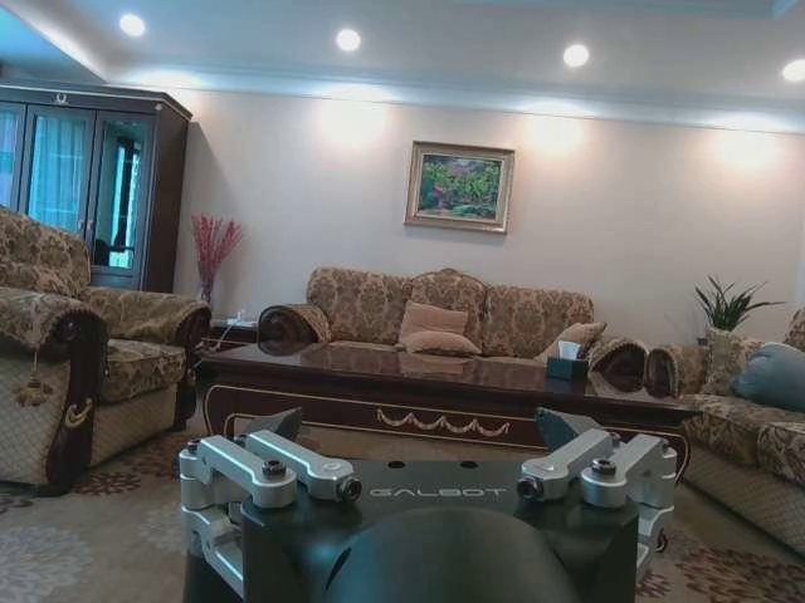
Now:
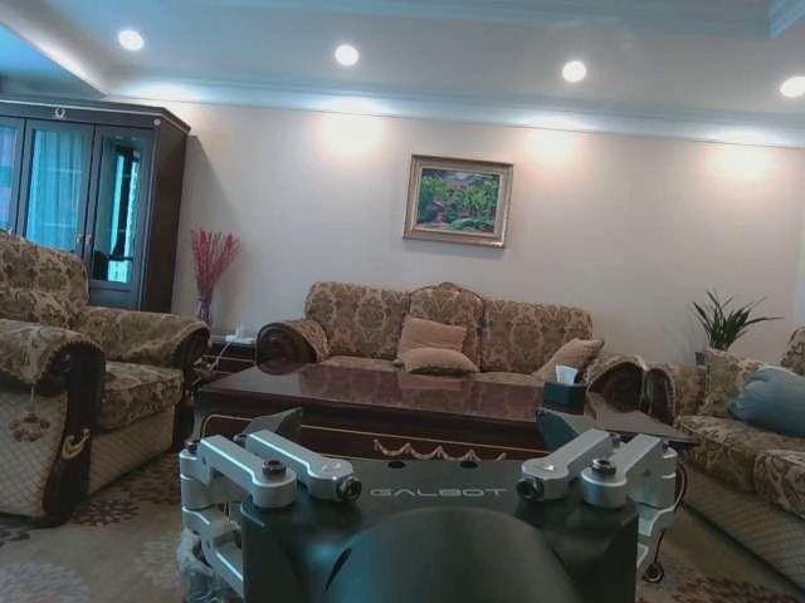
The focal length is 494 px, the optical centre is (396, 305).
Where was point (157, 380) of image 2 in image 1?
[160, 355]
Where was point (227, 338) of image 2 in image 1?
[228, 322]
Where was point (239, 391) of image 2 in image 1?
[241, 360]
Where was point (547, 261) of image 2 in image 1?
[549, 248]
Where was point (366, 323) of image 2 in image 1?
[368, 308]
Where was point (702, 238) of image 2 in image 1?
[704, 224]
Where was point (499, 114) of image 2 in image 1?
[501, 101]
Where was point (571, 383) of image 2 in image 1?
[574, 359]
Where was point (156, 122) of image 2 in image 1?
[158, 107]
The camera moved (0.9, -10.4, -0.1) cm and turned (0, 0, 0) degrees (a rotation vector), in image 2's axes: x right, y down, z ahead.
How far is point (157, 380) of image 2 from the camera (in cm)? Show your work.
Same point in image 1: (160, 355)
Lens distortion: small
Corrected for the turn = (160, 355) rotated by (0, 0, 0) degrees = (160, 355)
Disparity in y = 355 - 380 = -25 px
Pixels from centre = 355 - 305 = 50 px
Depth = (focal length * move down - pixels from centre * move ahead) / disparity = (494 * (-10.4) - 50 * (-0.1)) / (-25) = (-5137.6 - (-5)) / (-25) = -5132.6 / (-25) = 205.3 cm
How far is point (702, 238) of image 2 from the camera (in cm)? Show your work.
Same point in image 1: (704, 224)
Lens distortion: small
Corrected for the turn = (704, 224) rotated by (0, 0, 0) degrees = (704, 224)
Disparity in y = 224 - 238 = -14 px
Pixels from centre = 224 - 305 = -81 px
Depth = (focal length * move down - pixels from centre * move ahead) / disparity = (494 * (-10.4) - (-81) * (-0.1)) / (-14) = (-5137.6 - 8.1) / (-14) = -5145.7 / (-14) = 367.6 cm
